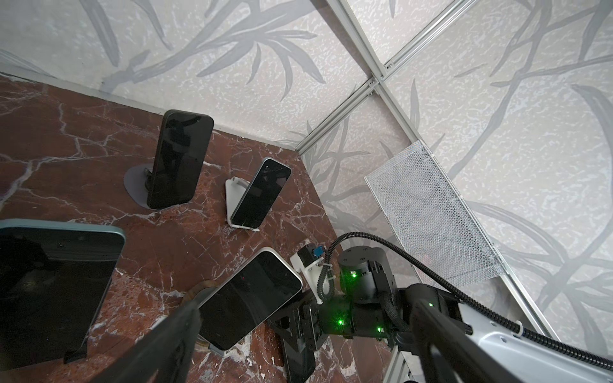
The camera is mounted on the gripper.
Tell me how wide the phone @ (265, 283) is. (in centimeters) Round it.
7

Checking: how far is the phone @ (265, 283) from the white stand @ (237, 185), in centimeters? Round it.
29

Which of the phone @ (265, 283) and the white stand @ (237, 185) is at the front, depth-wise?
phone

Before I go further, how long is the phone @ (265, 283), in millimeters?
148

